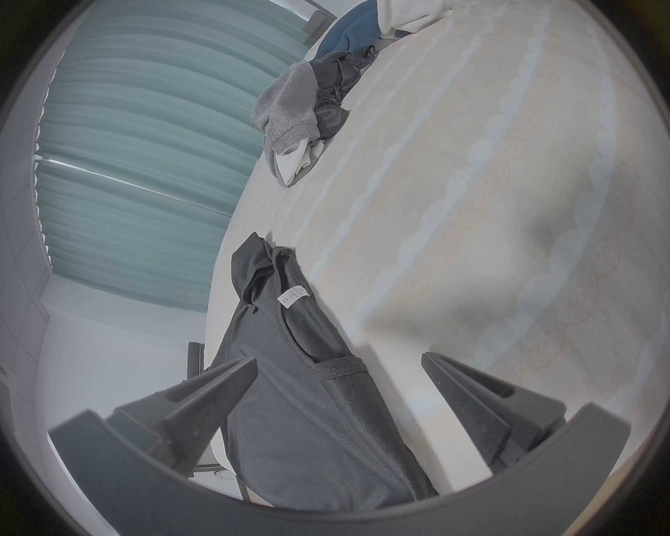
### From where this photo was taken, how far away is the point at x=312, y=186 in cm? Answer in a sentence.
The depth at the point at x=312, y=186 is 25.4 cm.

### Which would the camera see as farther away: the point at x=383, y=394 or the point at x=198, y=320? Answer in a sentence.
In terms of distance to the camera, between the point at x=383, y=394 and the point at x=198, y=320 the larger belongs to the point at x=198, y=320.

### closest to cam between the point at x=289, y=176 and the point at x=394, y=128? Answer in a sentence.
The point at x=289, y=176 and the point at x=394, y=128 differ in depth, and the closer of them is the point at x=394, y=128.

